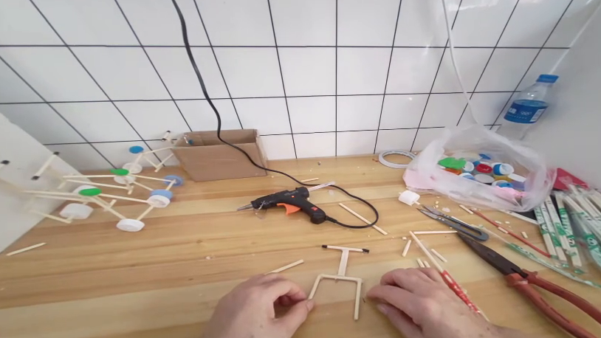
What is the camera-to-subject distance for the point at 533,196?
0.324 metres

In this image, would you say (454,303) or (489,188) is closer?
(454,303)

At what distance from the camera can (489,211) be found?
347mm

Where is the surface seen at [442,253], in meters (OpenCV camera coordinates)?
(0.197, 0.157, 0.279)

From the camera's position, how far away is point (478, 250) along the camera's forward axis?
26.9cm

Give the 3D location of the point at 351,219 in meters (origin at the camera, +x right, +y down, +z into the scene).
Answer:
(0.082, 0.109, 0.361)

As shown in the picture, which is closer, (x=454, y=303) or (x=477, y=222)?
(x=454, y=303)

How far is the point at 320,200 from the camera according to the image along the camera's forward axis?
1.378ft

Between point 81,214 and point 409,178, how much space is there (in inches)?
22.69

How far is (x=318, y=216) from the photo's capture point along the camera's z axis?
35.9 cm

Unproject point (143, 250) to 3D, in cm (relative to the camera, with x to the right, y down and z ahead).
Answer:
(-21.9, 15.6, 35.5)

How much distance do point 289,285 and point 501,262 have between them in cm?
27.5

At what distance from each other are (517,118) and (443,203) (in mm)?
318

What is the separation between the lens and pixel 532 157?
33.3 cm

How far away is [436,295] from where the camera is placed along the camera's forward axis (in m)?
0.183

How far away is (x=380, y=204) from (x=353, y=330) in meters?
0.244

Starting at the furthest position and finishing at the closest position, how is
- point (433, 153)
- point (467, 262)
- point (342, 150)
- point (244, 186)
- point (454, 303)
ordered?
point (342, 150)
point (244, 186)
point (433, 153)
point (467, 262)
point (454, 303)

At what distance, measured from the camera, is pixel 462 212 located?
351mm

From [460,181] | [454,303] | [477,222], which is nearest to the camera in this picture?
[454,303]

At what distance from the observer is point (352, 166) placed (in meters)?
0.528

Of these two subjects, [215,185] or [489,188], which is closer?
[489,188]

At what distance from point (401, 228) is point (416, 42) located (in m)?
0.423

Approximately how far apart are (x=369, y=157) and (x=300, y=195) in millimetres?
245
